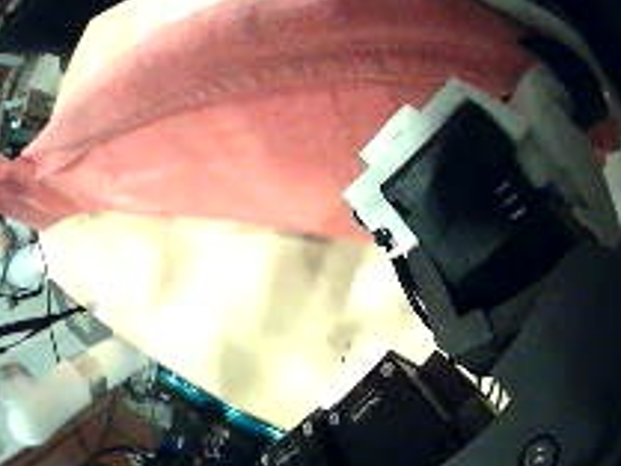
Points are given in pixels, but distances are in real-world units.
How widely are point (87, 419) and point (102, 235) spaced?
5.234 feet

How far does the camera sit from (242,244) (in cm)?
26.6

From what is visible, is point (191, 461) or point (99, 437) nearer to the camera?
point (191, 461)

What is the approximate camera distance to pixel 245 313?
270mm

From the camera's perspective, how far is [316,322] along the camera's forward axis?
0.259 meters

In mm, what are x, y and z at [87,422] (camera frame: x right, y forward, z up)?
(-1365, 604, -1198)

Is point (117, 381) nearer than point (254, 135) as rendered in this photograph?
No

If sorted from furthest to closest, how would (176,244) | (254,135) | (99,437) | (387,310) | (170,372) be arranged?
(99,437), (170,372), (176,244), (387,310), (254,135)

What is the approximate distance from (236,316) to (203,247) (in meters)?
0.103

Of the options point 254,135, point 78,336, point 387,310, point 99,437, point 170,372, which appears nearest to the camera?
point 254,135

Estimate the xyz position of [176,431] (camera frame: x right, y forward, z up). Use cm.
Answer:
(-35.2, 39.8, -56.8)

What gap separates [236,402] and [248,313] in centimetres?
16.9

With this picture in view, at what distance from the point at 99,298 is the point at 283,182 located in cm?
43.5

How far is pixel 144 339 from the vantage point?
29.6 centimetres

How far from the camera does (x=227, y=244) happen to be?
0.880 ft

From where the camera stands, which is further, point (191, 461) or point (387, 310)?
point (191, 461)

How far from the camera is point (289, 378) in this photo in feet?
0.874

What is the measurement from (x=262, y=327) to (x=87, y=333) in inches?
79.95

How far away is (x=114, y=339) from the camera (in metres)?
0.297

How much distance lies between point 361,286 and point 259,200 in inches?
5.72

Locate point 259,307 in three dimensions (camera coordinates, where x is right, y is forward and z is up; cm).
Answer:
(-6.1, 26.7, -9.3)

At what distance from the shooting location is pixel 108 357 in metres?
0.256

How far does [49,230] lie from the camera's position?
32.2 cm
